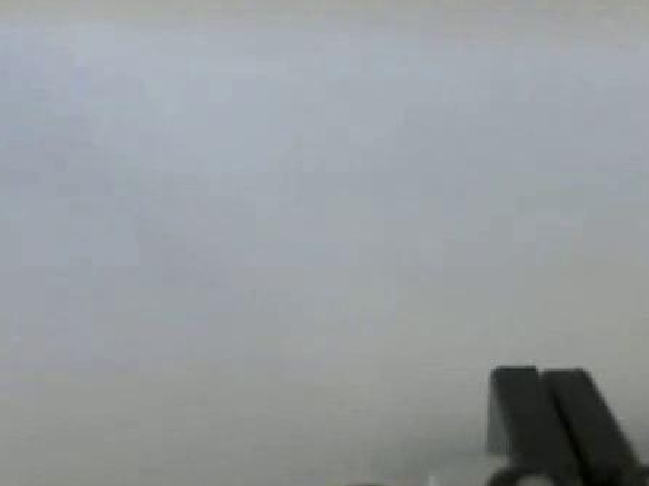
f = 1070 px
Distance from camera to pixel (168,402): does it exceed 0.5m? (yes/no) no
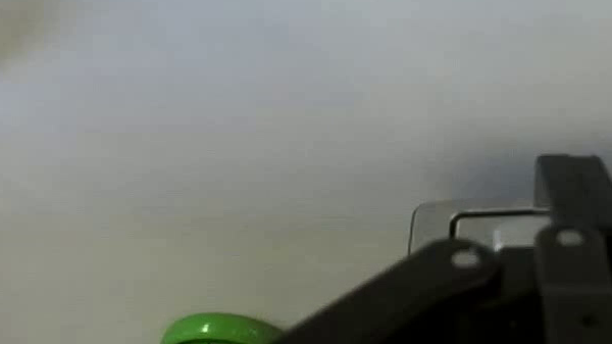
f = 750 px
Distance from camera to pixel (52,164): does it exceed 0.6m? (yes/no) no
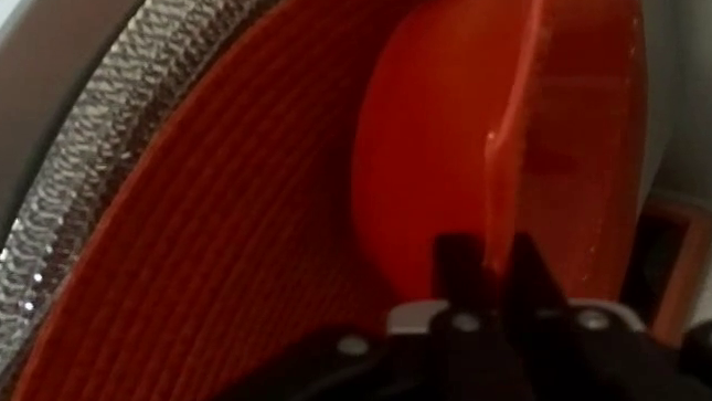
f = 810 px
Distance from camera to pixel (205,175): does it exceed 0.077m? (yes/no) yes
